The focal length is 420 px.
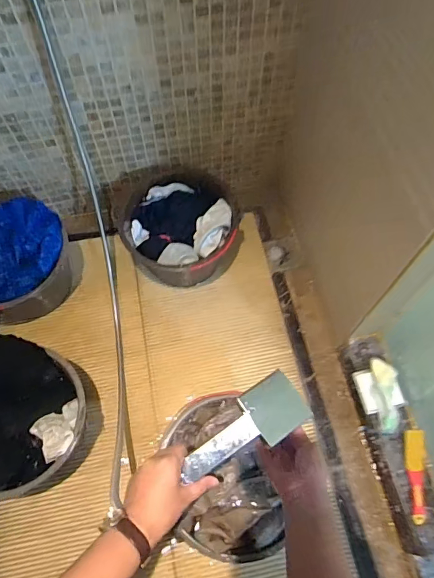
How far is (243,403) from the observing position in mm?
562

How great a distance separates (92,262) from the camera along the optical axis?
1.098 metres

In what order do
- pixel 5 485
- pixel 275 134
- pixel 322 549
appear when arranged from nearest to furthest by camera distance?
pixel 322 549 < pixel 5 485 < pixel 275 134

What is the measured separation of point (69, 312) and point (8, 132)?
0.420 meters

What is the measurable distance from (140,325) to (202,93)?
21.41 inches

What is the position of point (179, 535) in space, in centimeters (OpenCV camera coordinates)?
(-5.9, 39.6, 67.8)

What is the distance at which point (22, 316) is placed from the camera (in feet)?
3.303

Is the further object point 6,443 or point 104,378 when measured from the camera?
point 104,378

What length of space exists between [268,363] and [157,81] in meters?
0.646

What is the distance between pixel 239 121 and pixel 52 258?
524 millimetres

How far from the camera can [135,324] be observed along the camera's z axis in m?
1.026

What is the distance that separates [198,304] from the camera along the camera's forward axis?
1.053 meters

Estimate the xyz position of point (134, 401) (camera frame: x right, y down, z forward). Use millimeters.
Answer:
(-184, 250, 940)

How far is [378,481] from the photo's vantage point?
839 millimetres

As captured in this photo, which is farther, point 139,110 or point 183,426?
point 139,110

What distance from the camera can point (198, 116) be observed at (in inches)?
37.48

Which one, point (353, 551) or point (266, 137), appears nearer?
point (353, 551)

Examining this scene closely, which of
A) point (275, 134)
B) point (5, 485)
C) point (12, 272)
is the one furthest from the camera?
point (275, 134)

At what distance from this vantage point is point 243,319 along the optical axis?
102.7 centimetres

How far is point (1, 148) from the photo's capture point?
93.0 cm

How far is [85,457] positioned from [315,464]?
54.0cm

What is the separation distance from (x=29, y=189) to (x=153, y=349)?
1.652 ft

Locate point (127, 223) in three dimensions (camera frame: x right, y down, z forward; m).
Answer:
(-0.208, -0.152, 0.987)
